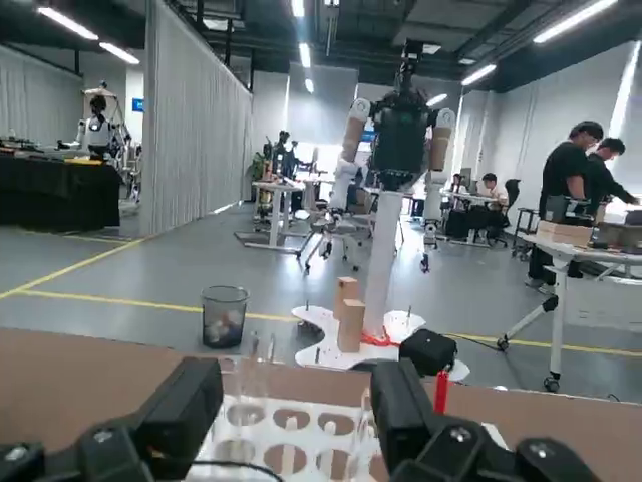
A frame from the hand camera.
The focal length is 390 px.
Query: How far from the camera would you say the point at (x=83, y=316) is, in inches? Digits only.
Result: 89.4
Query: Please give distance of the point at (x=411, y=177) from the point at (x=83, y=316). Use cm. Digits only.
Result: 203.2
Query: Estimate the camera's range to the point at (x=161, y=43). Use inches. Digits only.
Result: 164.4
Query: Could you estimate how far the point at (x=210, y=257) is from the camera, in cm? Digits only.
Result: 390.6
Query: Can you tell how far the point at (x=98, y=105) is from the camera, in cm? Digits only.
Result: 513.1
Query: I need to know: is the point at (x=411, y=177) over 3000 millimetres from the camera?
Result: no
